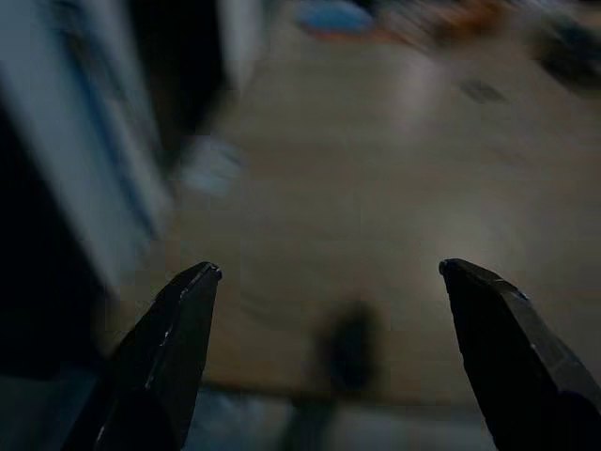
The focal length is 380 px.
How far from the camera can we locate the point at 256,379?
0.137 meters

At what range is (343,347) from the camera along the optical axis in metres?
0.144

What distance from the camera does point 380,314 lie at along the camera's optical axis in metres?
0.154

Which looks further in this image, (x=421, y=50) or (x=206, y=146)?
(x=421, y=50)

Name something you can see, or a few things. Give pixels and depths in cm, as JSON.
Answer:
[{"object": "scrap", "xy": [347, 342], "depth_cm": 14.5}]

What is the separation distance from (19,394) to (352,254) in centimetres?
102.5

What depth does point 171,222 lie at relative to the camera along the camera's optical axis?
0.657 feet

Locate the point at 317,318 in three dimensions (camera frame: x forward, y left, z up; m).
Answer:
(0.153, -0.006, -0.038)

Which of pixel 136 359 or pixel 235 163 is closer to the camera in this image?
pixel 136 359

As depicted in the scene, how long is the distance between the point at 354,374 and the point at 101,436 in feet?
0.317

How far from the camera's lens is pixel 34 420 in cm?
83.4

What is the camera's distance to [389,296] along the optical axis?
0.160m

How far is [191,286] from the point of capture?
3.50 inches

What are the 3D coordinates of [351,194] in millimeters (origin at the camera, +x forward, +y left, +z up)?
(215, -27, 17)

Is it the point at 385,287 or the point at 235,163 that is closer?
the point at 385,287

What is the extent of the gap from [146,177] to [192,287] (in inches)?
32.45

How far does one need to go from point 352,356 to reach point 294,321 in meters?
0.026

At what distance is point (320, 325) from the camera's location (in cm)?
15.1
